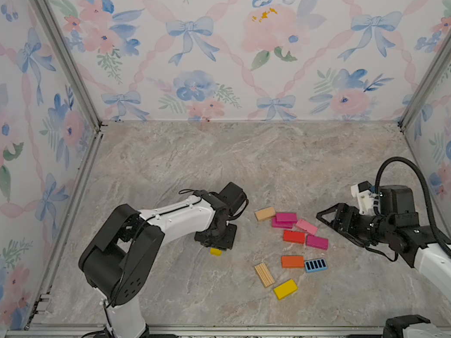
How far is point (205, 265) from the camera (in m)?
0.894
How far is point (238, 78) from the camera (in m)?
1.125
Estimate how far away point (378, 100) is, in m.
1.196
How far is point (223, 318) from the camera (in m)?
0.809
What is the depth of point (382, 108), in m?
1.227
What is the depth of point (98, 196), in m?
1.030
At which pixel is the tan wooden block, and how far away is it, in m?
(263, 214), 0.986 m
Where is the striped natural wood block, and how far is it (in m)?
(265, 276), 0.861 m
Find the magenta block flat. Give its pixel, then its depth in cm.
(312, 240), 93.5 cm
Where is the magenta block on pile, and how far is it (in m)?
(287, 220), 0.963 m
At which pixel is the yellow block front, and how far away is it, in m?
(290, 287), 0.852 m
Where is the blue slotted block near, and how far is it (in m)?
(319, 264), 0.883 m
